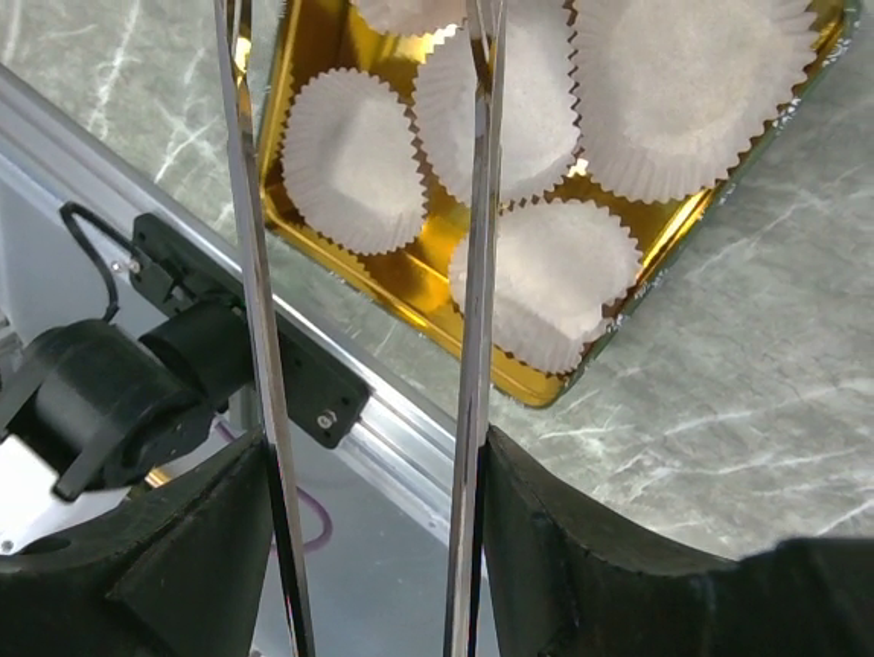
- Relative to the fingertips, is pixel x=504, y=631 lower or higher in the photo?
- lower
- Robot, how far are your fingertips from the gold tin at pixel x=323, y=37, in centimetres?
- 18.2 centimetres
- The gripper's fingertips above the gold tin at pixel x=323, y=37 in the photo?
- no
